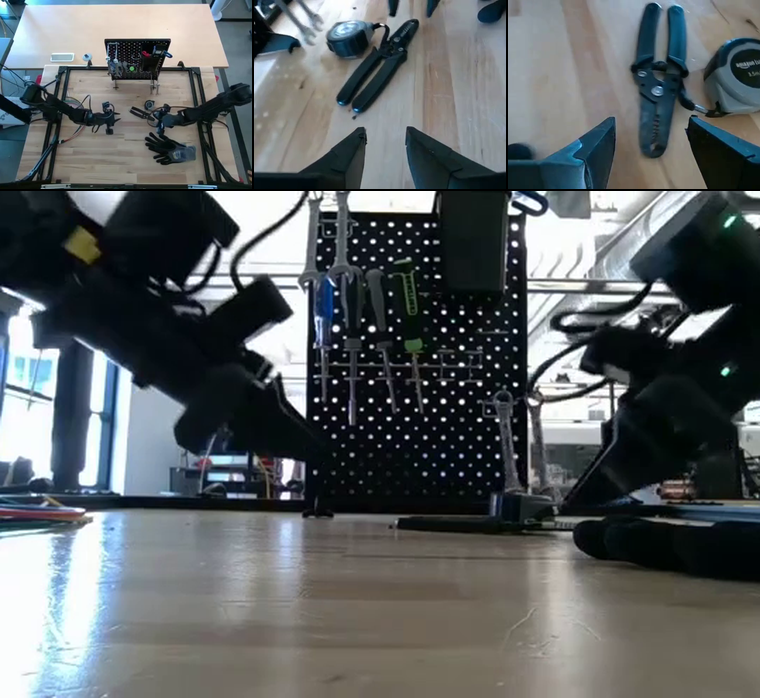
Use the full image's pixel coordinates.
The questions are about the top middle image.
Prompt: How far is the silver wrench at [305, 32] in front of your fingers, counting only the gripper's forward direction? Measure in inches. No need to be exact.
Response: 12 in

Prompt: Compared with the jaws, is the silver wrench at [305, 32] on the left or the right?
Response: left

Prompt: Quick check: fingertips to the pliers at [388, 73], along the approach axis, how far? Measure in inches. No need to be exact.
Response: 5 in

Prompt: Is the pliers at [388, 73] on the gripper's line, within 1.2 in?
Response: yes

